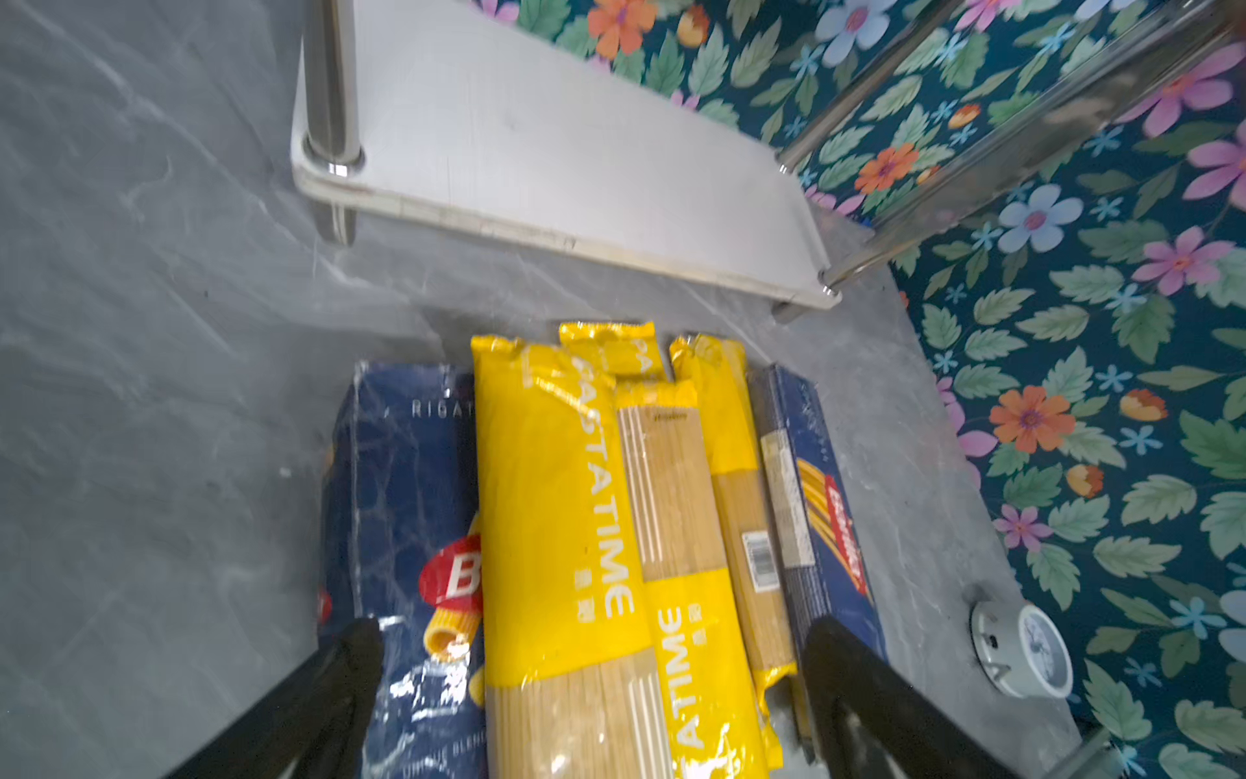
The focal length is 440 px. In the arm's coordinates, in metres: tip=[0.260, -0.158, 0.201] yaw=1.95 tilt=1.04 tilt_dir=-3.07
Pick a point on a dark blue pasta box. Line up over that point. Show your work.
Dark blue pasta box: pixel (819, 553)
Going straight down, the gripper lands at: (456, 648)
Gap right in the picture ≈ 0.248 m
Gap up in the picture ≈ 0.055 m
Picture right, in the arm's axes = (cos(yaw), sin(yaw)) = (cos(1.95), sin(1.95)) = (-0.370, 0.929)
Picture up, in the arm's axes = (-sin(yaw), cos(yaw)) = (-0.929, -0.370)
Move = gap right × picture right + gap up × picture up = 0.248 × (-0.370, 0.929) + 0.055 × (-0.929, -0.370) = (-0.143, 0.210) m
New position = tip + move = (0.260, -0.158) + (-0.143, 0.210) = (0.117, 0.052) m
Distance to move = √((-0.143)² + 0.210²) = 0.254 m
Lined up to begin with (within 0.02 m)? 0.254 ≥ 0.02, so no
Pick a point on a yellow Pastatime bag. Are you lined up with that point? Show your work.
Yellow Pastatime bag: pixel (573, 693)
Going straight down, the gripper lands at: (456, 648)
Gap right in the picture ≈ 0.046 m
Gap up in the picture ≈ -0.016 m
Picture right, in the arm's axes = (cos(yaw), sin(yaw)) = (cos(1.95), sin(1.95)) = (-0.370, 0.929)
Picture up, in the arm's axes = (-sin(yaw), cos(yaw)) = (-0.929, -0.370)
Move = gap right × picture right + gap up × picture up = 0.046 × (-0.370, 0.929) + (-0.016) × (-0.929, -0.370) = (-0.002, 0.049) m
New position = tip + move = (0.260, -0.158) + (-0.002, 0.049) = (0.258, -0.109) m
Distance to move = √((-0.002)² + 0.049²) = 0.049 m
Lined up (within 0.02 m)? 0.049 ≥ 0.02, so no
